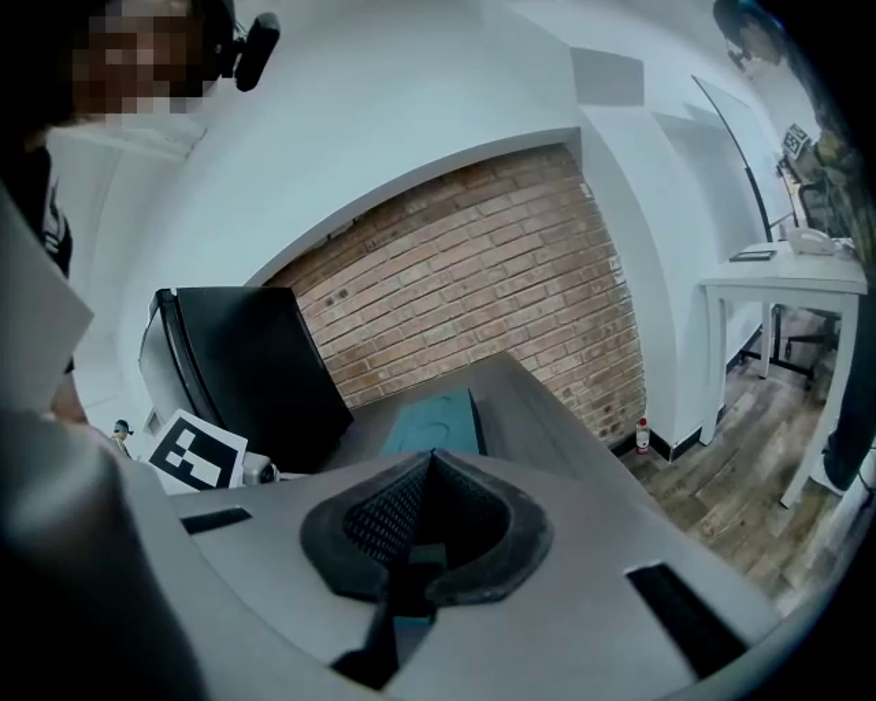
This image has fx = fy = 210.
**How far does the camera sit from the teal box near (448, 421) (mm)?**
approximately 308mm

